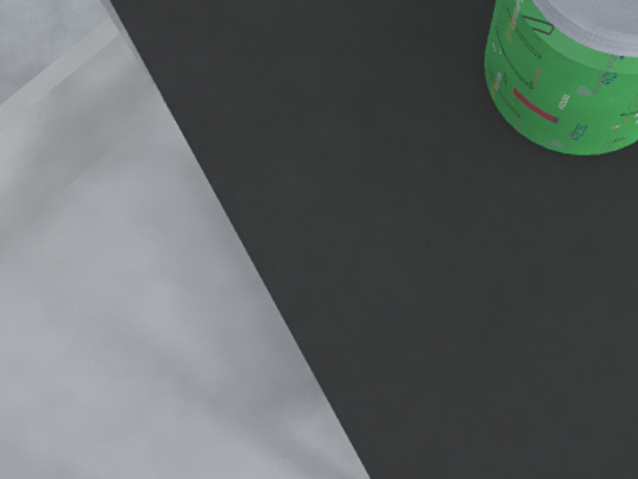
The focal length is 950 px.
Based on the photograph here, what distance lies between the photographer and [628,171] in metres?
0.428

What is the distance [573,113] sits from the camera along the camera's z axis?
38.2 cm

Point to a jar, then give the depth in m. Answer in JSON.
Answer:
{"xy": [613, 3], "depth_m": 0.323}

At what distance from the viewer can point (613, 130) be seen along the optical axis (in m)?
0.395

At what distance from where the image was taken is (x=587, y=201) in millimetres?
426

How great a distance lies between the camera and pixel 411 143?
439 mm

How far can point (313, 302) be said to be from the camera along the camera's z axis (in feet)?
1.395

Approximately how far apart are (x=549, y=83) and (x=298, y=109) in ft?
0.420

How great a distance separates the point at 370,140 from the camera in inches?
17.36

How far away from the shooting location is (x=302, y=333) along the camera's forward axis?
422mm

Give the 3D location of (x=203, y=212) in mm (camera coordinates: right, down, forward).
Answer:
(-122, -28, 998)

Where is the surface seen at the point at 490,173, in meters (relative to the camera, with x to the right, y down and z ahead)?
(0.079, -0.030, 0.433)
